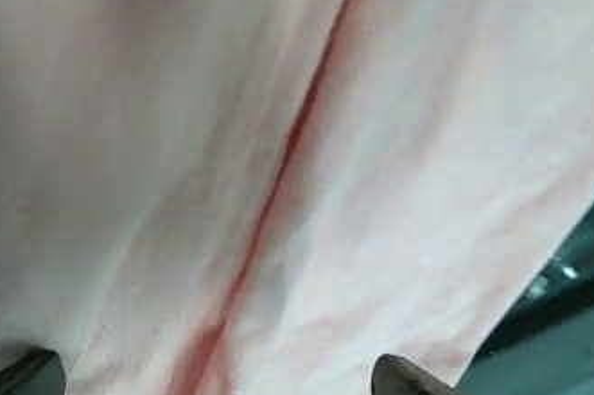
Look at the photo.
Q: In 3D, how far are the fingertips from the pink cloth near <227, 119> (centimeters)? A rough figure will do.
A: 5 cm.
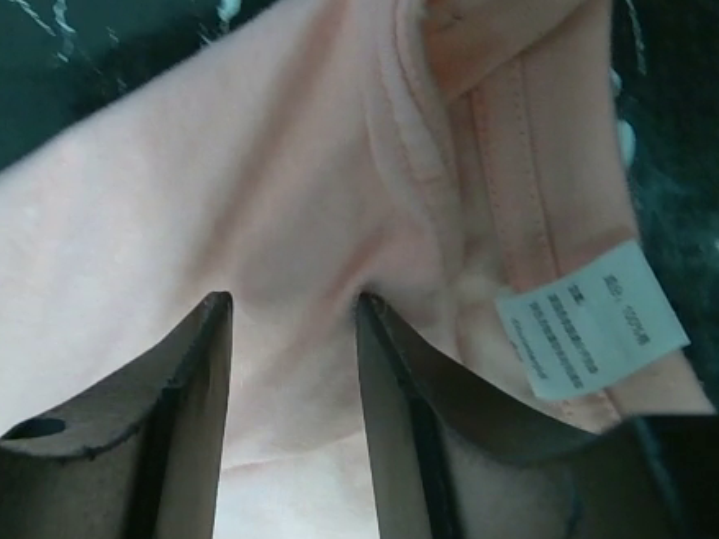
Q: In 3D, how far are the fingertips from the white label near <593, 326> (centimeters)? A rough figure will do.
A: 7 cm.
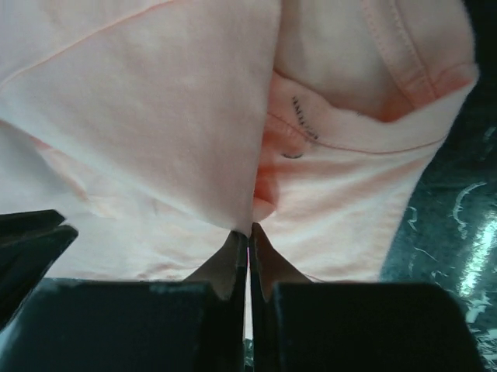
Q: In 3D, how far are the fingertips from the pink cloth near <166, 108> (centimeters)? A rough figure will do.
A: 8 cm.
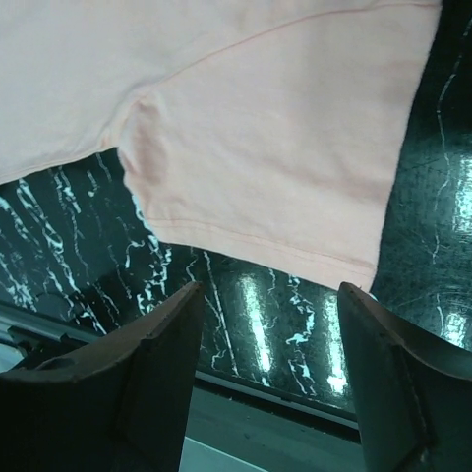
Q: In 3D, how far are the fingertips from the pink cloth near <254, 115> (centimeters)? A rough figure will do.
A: 12 cm.
